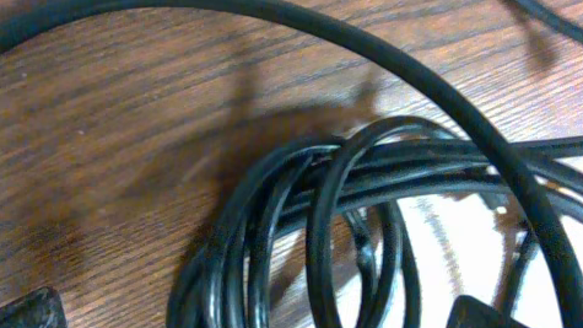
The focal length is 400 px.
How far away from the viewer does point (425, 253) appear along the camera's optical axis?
158 millimetres

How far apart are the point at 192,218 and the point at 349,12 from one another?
8.4 centimetres

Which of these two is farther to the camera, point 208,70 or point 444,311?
point 444,311

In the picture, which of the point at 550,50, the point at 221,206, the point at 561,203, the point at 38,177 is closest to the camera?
the point at 38,177

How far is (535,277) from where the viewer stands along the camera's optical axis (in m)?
0.185

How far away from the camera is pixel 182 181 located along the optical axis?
4.52 inches

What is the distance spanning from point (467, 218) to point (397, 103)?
58 millimetres

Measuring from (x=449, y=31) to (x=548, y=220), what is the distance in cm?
8.6

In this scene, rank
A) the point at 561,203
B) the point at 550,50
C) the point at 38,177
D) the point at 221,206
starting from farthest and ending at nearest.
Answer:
1. the point at 550,50
2. the point at 561,203
3. the point at 221,206
4. the point at 38,177

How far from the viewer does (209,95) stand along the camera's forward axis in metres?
0.116

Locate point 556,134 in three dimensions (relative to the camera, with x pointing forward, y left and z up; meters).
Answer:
(0.186, -0.118, 0.013)

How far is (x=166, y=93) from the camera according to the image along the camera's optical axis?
0.111m

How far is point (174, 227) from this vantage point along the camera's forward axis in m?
0.115

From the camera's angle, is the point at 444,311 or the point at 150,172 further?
the point at 444,311

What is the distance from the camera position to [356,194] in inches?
4.61

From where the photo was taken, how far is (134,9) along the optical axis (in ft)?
0.347

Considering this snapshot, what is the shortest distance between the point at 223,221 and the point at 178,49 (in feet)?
0.165

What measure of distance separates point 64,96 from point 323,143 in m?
0.072

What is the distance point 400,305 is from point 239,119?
9.4cm

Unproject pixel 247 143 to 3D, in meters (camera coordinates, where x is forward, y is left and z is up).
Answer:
(0.122, 0.014, 0.006)

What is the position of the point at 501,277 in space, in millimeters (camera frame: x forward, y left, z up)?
(178, -91, -49)

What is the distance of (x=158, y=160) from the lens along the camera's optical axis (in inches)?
4.39

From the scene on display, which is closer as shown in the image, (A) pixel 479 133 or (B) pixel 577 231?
(A) pixel 479 133
